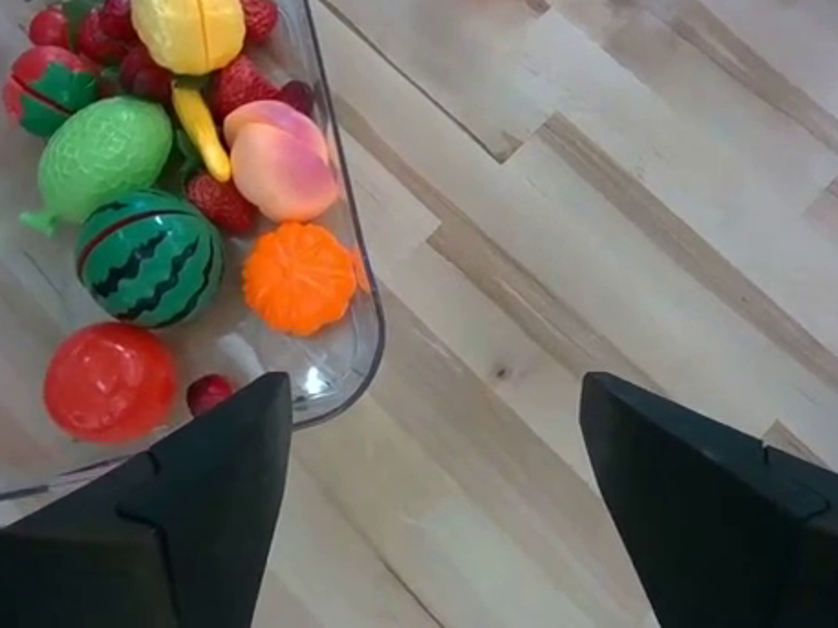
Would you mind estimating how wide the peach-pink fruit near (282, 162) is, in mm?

About 43 mm across.

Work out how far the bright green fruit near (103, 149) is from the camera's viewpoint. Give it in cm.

26.7 cm.

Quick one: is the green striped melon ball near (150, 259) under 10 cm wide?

Yes

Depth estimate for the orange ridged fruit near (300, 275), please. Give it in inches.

Roughly 10.4 in.

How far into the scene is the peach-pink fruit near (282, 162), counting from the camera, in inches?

About 10.6 in.

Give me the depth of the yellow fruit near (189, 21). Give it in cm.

It's roughly 25.7 cm from the lens.

